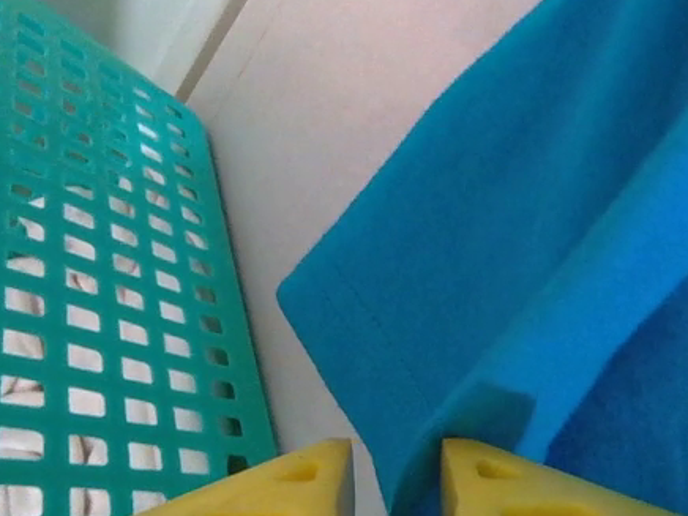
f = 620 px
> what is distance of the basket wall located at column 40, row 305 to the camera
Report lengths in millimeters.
The basket wall located at column 40, row 305 is at a depth of 141 mm.
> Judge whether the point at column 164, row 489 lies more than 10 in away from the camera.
No
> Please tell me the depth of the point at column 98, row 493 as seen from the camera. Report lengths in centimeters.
The point at column 98, row 493 sits 12.4 cm from the camera.
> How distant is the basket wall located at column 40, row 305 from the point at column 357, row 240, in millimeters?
The point at column 357, row 240 and the basket wall located at column 40, row 305 sit about 72 mm from each other.
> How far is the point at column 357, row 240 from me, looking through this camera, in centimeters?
From the lens, the point at column 357, row 240 is about 14.9 cm away.
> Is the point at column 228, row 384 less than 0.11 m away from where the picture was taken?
No
